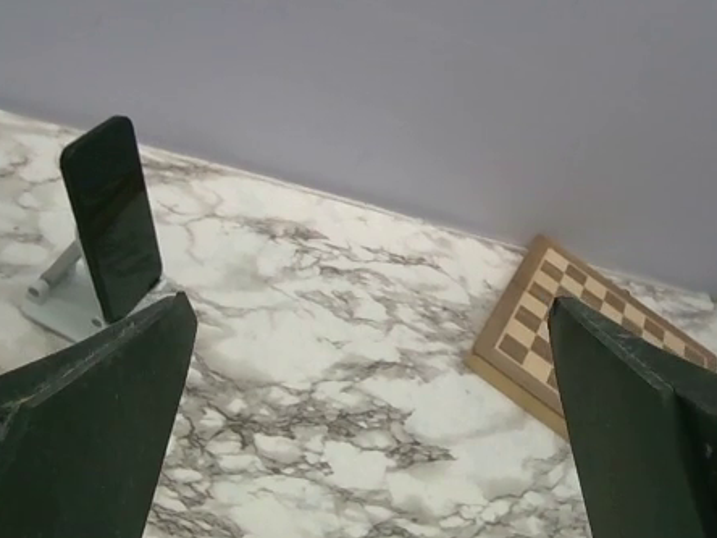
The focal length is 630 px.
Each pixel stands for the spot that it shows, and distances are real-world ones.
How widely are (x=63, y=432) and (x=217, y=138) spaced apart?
0.66m

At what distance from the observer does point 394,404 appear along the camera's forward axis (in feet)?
1.95

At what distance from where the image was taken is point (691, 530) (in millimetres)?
79

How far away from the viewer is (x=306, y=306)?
636mm

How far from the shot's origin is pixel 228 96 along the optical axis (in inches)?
26.83

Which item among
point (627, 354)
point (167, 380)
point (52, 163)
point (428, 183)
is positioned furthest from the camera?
point (428, 183)

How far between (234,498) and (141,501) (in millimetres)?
378

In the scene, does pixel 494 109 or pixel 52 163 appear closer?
pixel 52 163

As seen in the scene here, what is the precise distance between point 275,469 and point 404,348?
7.74 inches

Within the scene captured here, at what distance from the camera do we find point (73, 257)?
0.50 metres

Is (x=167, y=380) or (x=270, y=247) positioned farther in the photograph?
(x=270, y=247)

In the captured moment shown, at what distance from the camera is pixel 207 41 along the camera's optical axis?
63.6 cm

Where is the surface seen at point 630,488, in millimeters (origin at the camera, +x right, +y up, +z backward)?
(43, -35, -99)

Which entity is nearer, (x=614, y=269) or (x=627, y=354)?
(x=627, y=354)

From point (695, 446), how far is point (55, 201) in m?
0.63

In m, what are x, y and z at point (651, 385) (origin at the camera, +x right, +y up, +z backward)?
(0.043, -0.017, -0.090)

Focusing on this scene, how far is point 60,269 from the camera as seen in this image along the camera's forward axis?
508 millimetres

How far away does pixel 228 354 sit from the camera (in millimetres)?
563

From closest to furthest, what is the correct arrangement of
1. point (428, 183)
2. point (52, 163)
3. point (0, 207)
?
point (0, 207) < point (52, 163) < point (428, 183)

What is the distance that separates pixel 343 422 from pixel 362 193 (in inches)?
12.81

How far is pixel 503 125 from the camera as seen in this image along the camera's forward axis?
0.74 m

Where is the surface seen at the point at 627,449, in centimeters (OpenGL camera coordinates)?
(4.3, -2.9, -10.0)

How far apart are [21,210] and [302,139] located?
297 mm
